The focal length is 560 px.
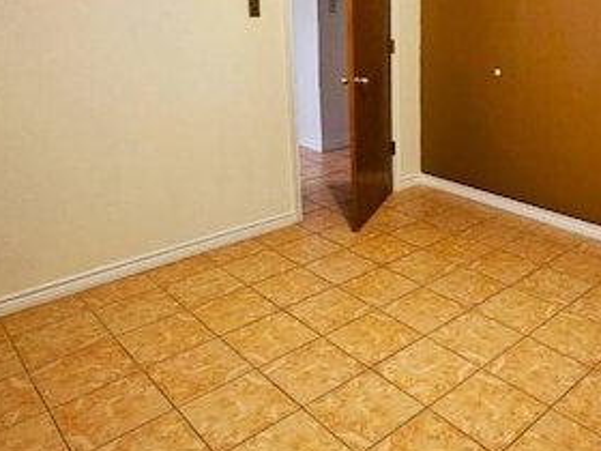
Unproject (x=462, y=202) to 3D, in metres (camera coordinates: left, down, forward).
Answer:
(-1.18, -0.16, 3.93)

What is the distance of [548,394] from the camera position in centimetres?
205

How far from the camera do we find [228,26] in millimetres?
3158

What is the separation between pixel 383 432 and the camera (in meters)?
2.01

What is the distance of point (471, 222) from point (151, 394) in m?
2.11

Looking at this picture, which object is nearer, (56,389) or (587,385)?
(587,385)

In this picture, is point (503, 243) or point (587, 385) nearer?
point (587, 385)

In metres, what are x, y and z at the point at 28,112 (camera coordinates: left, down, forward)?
(1.17, -0.54, 2.82)

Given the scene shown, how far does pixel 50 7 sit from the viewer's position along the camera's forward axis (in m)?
2.71

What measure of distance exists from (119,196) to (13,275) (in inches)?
21.2

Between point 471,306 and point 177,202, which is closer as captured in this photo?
point 471,306

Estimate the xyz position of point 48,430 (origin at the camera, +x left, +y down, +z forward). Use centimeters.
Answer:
(78, 64, 228)

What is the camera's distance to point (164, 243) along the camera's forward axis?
3385 millimetres

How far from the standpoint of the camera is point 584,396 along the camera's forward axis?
2.01 m

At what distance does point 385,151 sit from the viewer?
3.98 m

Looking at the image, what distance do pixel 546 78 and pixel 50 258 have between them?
2821 mm

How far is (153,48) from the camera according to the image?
3.00m

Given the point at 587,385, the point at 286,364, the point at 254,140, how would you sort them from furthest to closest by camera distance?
1. the point at 254,140
2. the point at 286,364
3. the point at 587,385

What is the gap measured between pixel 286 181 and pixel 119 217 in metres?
0.96

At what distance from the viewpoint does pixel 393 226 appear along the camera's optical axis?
362cm

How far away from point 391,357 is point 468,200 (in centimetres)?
191

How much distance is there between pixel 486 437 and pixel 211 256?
6.40 feet

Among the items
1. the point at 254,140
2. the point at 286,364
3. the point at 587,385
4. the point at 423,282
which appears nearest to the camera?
the point at 587,385
